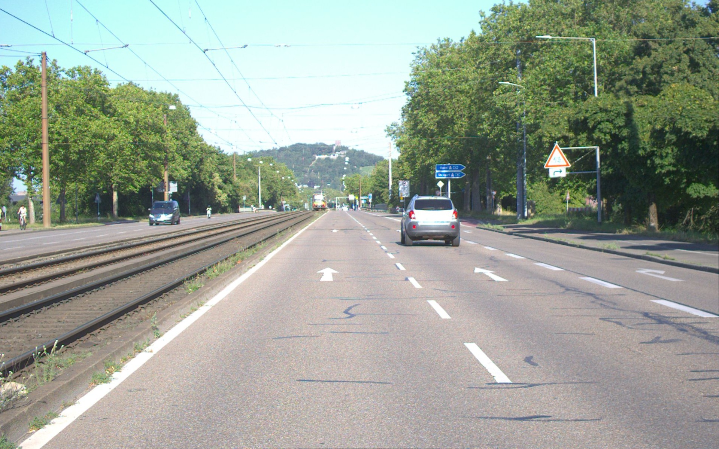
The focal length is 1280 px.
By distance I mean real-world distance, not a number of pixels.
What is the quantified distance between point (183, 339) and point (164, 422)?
5.34 m

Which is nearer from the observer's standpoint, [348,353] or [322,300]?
[348,353]

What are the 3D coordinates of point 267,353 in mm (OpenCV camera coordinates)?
(-901, 1331, 12911)

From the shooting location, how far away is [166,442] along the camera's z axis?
820cm

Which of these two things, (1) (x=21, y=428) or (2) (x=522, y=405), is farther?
(2) (x=522, y=405)

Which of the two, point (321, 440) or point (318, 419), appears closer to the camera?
point (321, 440)

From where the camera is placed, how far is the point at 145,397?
9977mm

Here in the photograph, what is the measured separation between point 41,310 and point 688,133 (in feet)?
78.8

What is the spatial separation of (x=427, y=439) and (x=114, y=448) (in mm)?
1967

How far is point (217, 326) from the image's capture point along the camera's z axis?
1557 cm

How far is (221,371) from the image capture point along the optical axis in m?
11.5

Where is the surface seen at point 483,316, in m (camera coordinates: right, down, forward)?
(1.67, 1.27, 16.97)

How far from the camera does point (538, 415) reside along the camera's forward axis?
909 centimetres

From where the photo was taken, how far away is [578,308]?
18134 mm

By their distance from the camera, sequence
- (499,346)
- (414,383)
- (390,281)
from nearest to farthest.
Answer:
(414,383) → (499,346) → (390,281)

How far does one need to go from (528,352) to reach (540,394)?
9.32ft

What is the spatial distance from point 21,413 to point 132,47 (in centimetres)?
2683

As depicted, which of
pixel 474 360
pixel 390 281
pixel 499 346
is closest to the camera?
pixel 474 360

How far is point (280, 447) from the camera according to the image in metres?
7.95

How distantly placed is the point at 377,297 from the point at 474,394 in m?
10.1

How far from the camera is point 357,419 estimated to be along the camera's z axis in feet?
29.5

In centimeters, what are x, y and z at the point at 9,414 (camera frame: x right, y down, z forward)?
(-226, 126, 836)

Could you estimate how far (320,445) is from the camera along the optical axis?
317 inches
